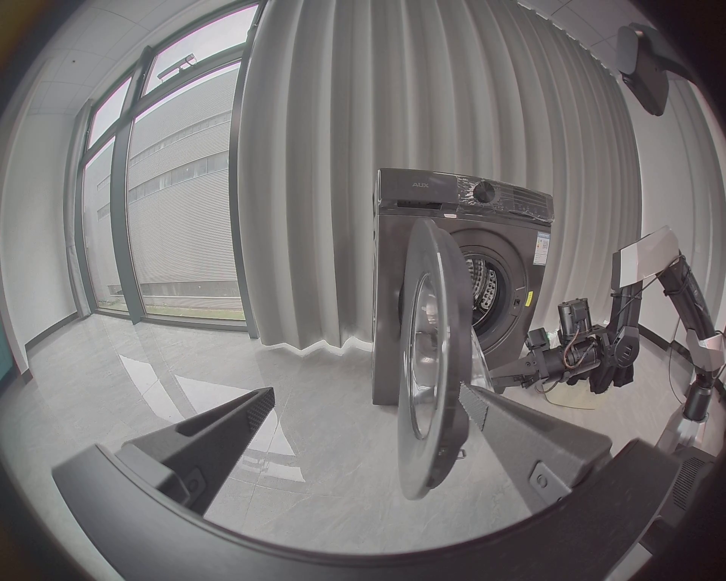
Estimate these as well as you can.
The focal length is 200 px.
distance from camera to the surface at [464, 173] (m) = 0.827
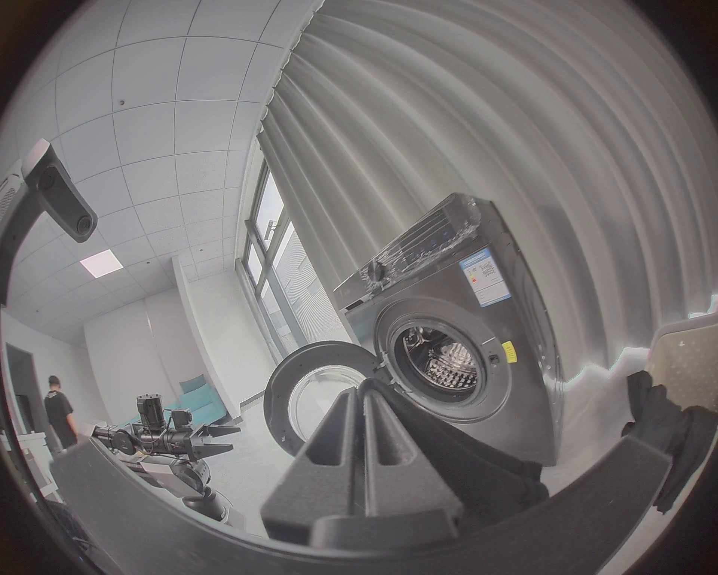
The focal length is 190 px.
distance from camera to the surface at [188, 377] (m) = 2.668
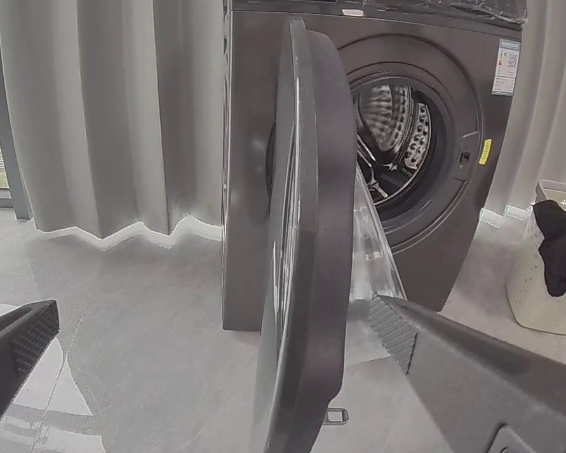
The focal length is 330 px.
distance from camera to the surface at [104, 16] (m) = 0.669
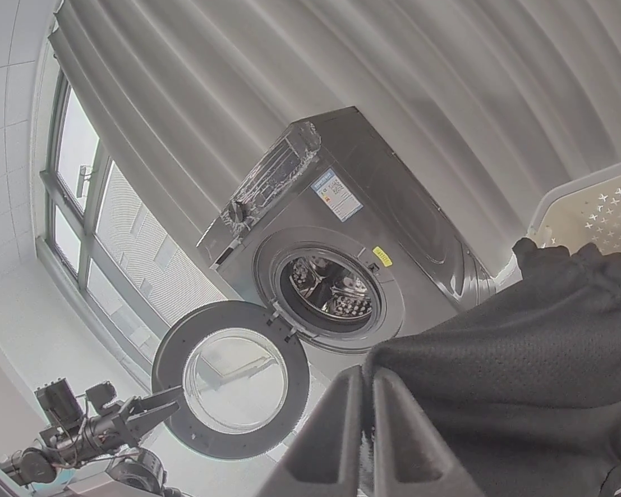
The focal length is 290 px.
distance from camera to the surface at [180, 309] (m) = 2.557
